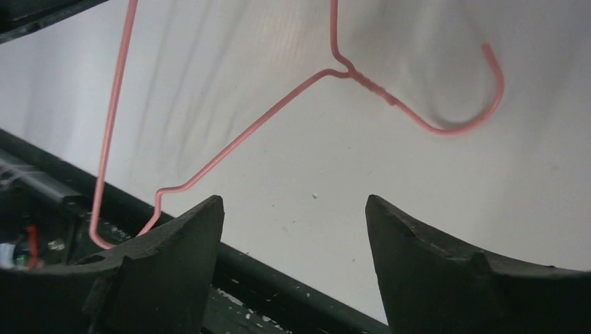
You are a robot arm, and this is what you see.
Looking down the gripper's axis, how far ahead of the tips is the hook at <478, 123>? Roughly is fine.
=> The approach-axis offset between the TCP and the hook at <478, 123> is 6 cm.
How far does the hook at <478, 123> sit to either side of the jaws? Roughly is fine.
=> With respect to the gripper tips, the lateral displacement of the hook at <478, 123> is 12 cm right.
